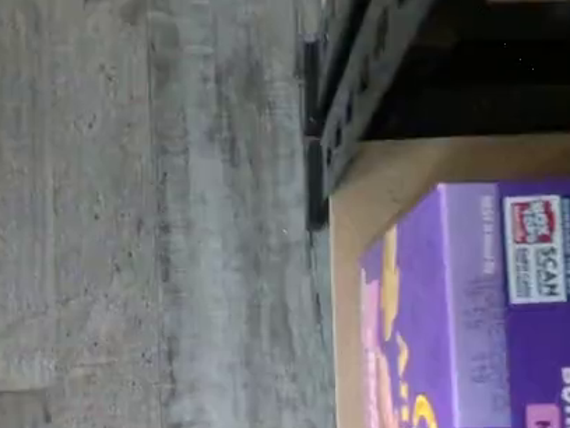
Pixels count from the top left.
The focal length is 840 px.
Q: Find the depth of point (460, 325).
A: 194 millimetres
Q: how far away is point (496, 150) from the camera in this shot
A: 407 millimetres
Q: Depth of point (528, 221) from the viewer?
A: 197 millimetres
